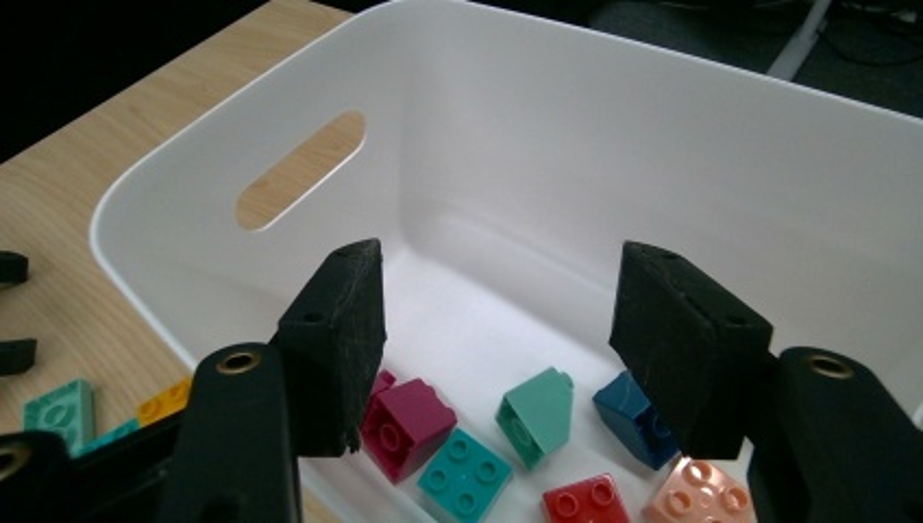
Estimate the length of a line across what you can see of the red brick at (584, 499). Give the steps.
True span ≈ 3.2 cm
Endpoints: (543, 499), (619, 499)
Span in pixels = 619 - 543 = 76 px
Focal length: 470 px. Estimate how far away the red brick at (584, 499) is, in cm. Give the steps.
Depth = focal length × true span / span in pixels = 470 × 3.2 / 76 = 19.8 cm
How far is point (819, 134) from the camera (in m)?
0.161
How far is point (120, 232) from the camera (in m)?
0.162
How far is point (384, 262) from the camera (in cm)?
30.7
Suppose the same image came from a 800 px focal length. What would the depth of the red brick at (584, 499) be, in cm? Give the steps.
Depth = focal length × true span / span in pixels = 800 × 3.2 / 76 = 33.7 cm
